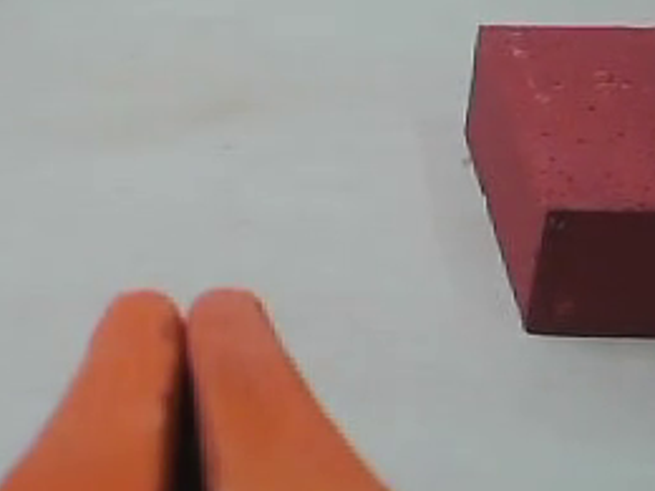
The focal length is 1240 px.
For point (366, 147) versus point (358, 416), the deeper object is point (366, 147).
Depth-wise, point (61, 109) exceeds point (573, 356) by 9.5 cm.
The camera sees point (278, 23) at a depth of 58.0 cm.
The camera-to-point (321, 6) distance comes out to 59.6 cm.
